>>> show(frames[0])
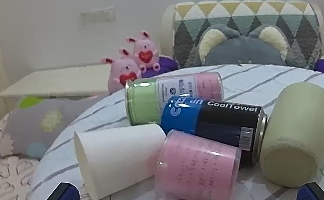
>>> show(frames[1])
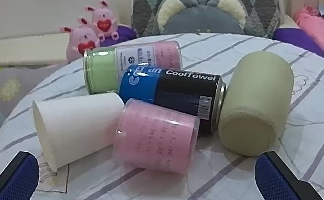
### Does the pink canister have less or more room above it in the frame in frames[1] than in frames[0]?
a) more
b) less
b) less

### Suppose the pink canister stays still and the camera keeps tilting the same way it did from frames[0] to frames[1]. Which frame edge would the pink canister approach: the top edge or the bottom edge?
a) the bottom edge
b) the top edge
b) the top edge

